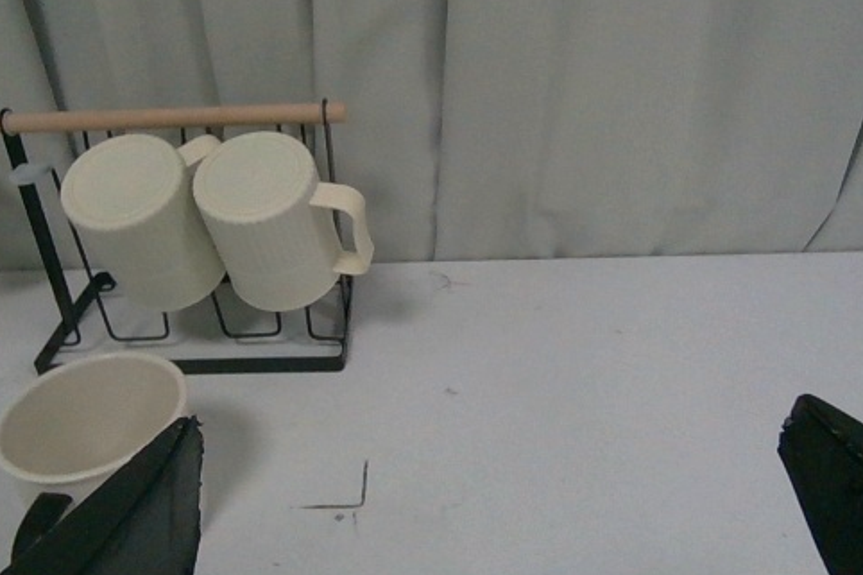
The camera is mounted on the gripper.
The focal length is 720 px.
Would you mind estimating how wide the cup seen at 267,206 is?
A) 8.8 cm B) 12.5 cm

A) 8.8 cm

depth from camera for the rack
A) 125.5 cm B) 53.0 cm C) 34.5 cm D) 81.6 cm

B) 53.0 cm

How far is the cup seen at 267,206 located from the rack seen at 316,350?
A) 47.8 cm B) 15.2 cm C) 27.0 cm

B) 15.2 cm

